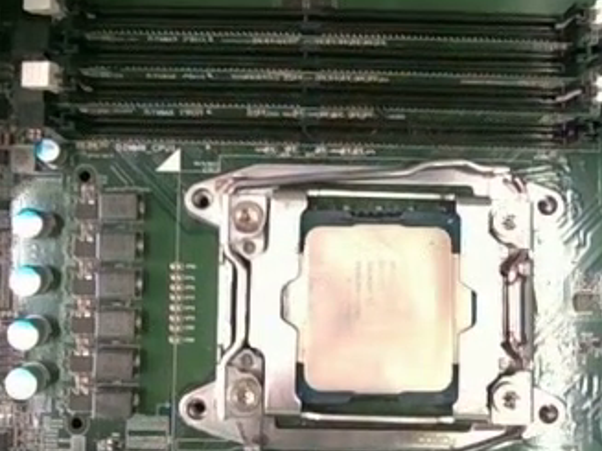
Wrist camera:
distance camera to point column 212, row 247: 20 cm
lens-to-point column 240, row 151 distance: 20 cm
point column 54, row 304 depth from viewpoint: 19 cm
point column 411, row 352 depth: 19 cm
depth at point column 273, row 56: 20 cm
